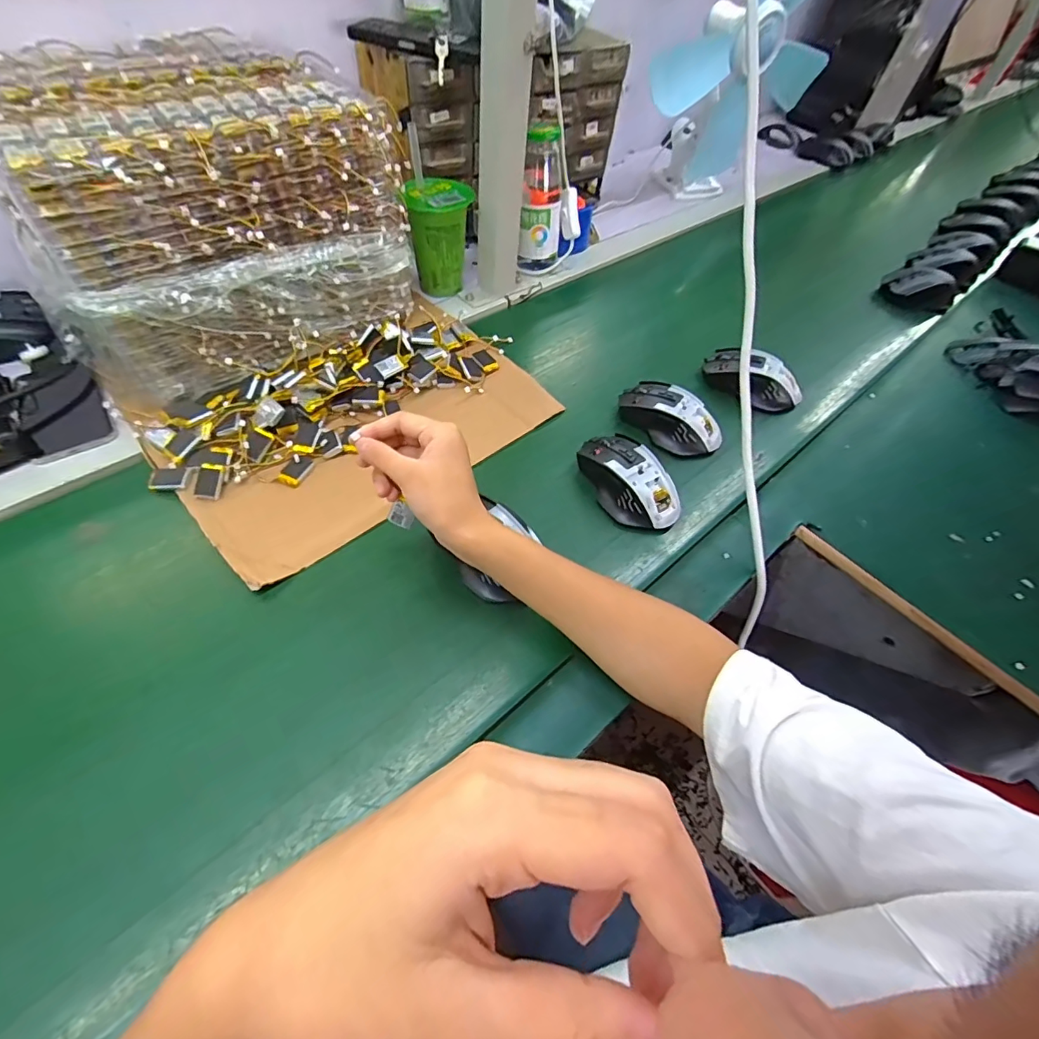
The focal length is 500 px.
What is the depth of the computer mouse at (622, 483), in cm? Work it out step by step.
Endpoints: (599, 437), (662, 531)
True size ≈ 11.0 cm
Apparent size = sqrt((662 - 599)^2 + (531 - 437)^2) = 113 px
Depth = focal length * true size / apparent size = 500 * 11.0 / 113 = 48.7 cm
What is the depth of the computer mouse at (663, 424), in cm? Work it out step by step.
Endpoints: (631, 387), (716, 451)
True size ≈ 11.6 cm
Apparent size = sqrt((716 - 631)^2 + (451 - 387)^2) = 106 px
Depth = focal length * true size / apparent size = 500 * 11.6 / 106 = 54.7 cm
